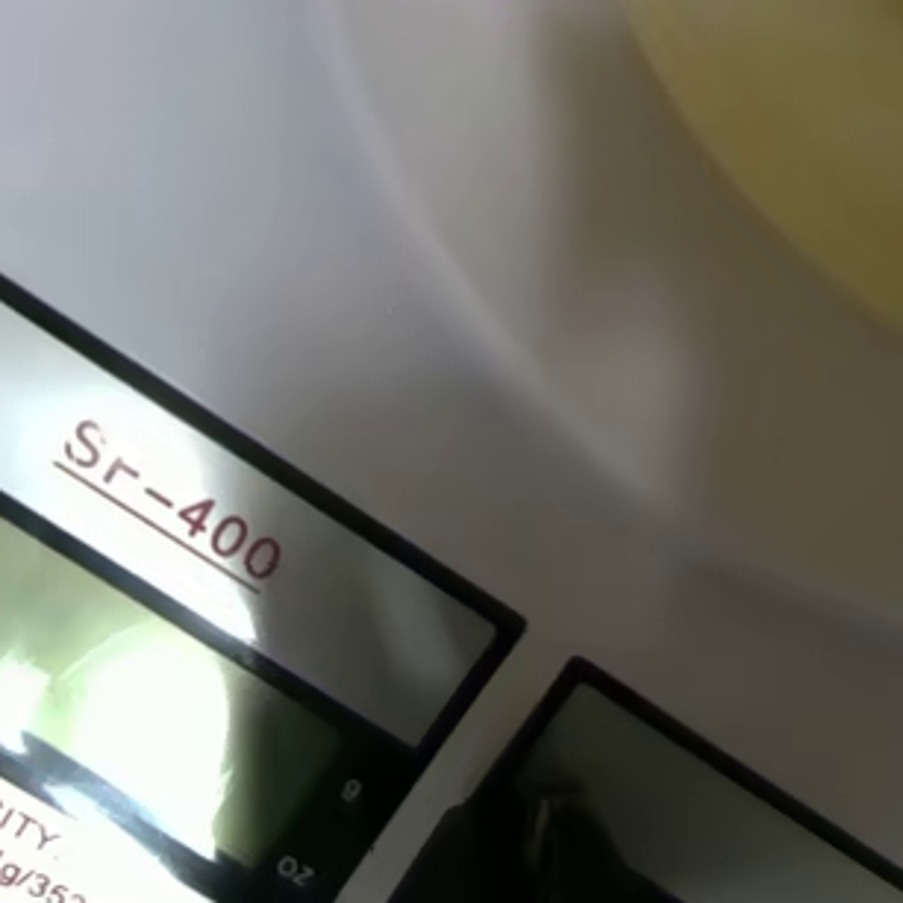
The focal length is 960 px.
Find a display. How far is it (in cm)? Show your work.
Location: (83, 680)
Endpoints: (9, 753), (113, 585)
Size in pixels = √((113 - 9)² + (753 - 585)²) = 198 px
True size ≈ 2.0 cm
Depth = focal length × true size / size in pixels = 960 × 2.0 / 198 = 9.7 cm
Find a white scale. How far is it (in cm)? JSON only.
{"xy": [307, 398], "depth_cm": 8.8}
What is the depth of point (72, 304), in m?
0.086
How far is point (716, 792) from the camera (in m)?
0.094
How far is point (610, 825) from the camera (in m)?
0.095
